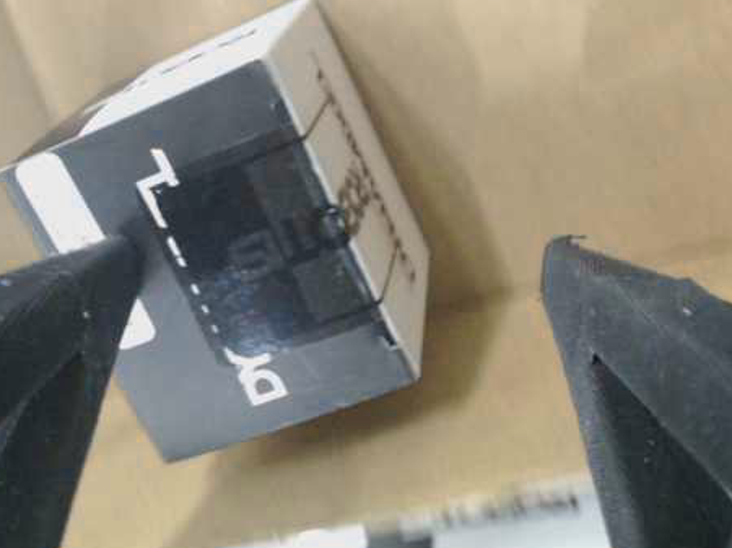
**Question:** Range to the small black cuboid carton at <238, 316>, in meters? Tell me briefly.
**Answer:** The small black cuboid carton at <238, 316> has a depth from the camera of 0.163 meters.

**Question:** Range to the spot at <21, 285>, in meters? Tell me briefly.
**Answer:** The spot at <21, 285> has a depth from the camera of 0.126 meters.

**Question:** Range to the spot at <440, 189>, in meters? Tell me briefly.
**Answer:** The spot at <440, 189> has a depth from the camera of 0.208 meters.

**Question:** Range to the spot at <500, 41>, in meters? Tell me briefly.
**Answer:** The spot at <500, 41> has a depth from the camera of 0.195 meters.

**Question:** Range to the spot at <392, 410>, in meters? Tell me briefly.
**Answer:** The spot at <392, 410> has a depth from the camera of 0.176 meters.

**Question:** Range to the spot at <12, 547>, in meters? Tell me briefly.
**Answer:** The spot at <12, 547> has a depth from the camera of 0.117 meters.

